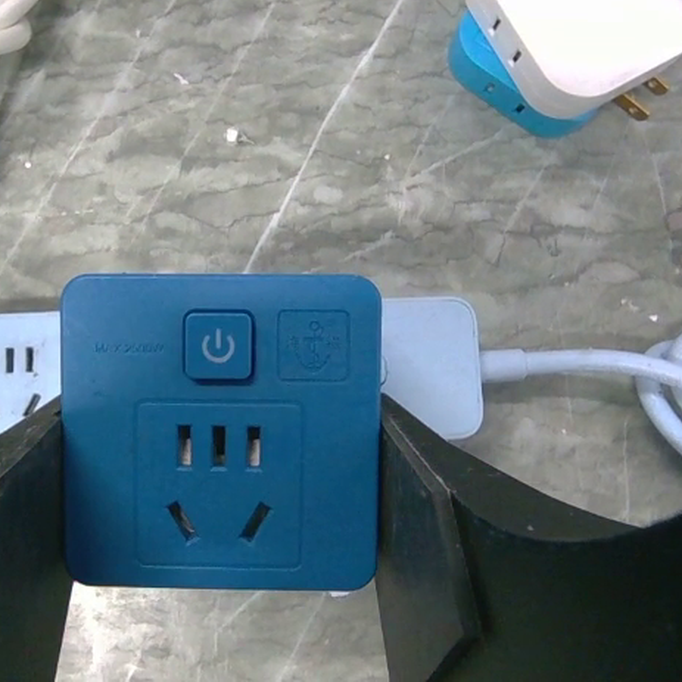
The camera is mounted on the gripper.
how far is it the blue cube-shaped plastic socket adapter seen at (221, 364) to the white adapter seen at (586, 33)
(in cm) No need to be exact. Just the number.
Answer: 17
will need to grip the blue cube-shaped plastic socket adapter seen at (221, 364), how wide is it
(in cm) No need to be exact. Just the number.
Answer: 6
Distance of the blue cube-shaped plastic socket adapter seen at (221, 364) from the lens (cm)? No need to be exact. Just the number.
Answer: 11
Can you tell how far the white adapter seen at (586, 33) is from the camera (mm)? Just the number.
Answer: 198
